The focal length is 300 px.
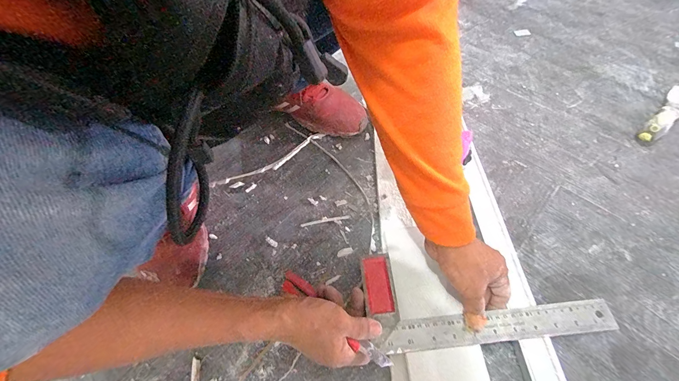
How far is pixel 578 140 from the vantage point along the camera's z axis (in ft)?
1.740

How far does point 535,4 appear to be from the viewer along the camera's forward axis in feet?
2.422

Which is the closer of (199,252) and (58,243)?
(58,243)

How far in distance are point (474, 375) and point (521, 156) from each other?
0.364 metres

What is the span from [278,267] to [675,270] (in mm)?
554

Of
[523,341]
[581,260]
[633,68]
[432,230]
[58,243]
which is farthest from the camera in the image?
[633,68]

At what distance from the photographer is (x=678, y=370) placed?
354 millimetres

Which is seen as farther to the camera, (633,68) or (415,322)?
(633,68)

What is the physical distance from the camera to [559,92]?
0.589m

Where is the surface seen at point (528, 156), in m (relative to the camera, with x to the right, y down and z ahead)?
(0.329, -0.060, 0.520)

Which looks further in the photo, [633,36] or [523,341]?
[633,36]

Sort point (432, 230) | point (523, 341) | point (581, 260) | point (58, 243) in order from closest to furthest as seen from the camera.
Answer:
1. point (58, 243)
2. point (432, 230)
3. point (523, 341)
4. point (581, 260)

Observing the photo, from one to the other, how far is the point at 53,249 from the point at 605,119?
2.468 feet

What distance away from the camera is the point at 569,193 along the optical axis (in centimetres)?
48.0

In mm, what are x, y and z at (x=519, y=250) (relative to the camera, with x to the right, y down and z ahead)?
(267, 89, 441)

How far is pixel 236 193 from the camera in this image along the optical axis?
517mm

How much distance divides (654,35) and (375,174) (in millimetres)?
707

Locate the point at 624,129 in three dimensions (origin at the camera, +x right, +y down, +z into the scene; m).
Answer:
(0.506, -0.108, 0.529)

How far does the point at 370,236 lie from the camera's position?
46.4cm

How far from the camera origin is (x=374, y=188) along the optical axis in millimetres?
506

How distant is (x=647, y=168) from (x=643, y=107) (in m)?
0.144

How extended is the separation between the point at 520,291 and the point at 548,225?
13.2cm

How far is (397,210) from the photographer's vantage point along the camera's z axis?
0.475m
